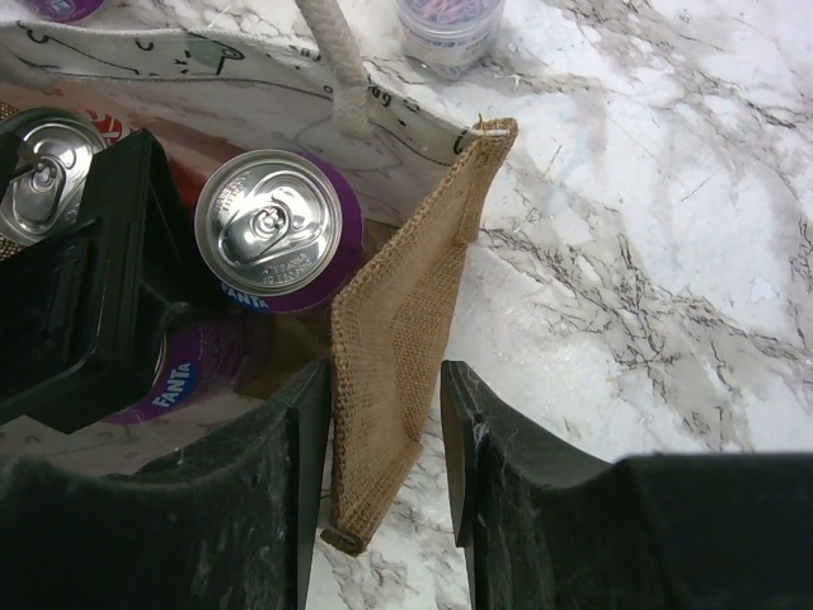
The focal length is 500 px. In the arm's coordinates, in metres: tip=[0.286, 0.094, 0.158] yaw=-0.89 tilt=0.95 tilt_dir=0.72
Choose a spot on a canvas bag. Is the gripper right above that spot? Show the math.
Canvas bag: pixel (219, 94)
Where the gripper would land: (407, 354)
Offset right in the image: about -0.063 m
Offset up in the image: about 0.097 m
Image right, in the arm's axes = (cos(yaw), sin(yaw)) = (cos(-0.89), sin(-0.89)) = (0.629, -0.777)
Image up, in the arm's axes = (-sin(yaw), cos(yaw)) = (0.777, 0.629)
Move = offset right * image right + offset up * image up = -0.063 * (0.629, -0.777) + 0.097 * (0.777, 0.629) = (0.036, 0.110) m
Goal = tip + move = (0.286, 0.094) + (0.036, 0.110) = (0.322, 0.204) m
Length of the move = sqrt(0.036^2 + 0.110^2) = 0.116 m
Lined up (within 0.02 m)? 0.116 >= 0.02, so no
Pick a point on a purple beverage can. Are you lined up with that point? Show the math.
Purple beverage can: pixel (277, 215)
Where the gripper would land: (407, 354)
Offset right in the image: about -0.043 m
Offset up in the image: about 0.054 m
Image right, in the arm's axes = (cos(yaw), sin(yaw)) = (cos(-0.89), sin(-0.89)) = (0.629, -0.777)
Image up, in the arm's axes = (-sin(yaw), cos(yaw)) = (0.777, 0.629)
Move = offset right * image right + offset up * image up = -0.043 * (0.629, -0.777) + 0.054 * (0.777, 0.629) = (0.015, 0.067) m
Goal = tip + move = (0.286, 0.094) + (0.015, 0.067) = (0.301, 0.161) m
Length of the move = sqrt(0.015^2 + 0.067^2) = 0.069 m
Lined up (within 0.02 m)? 0.069 >= 0.02, so no
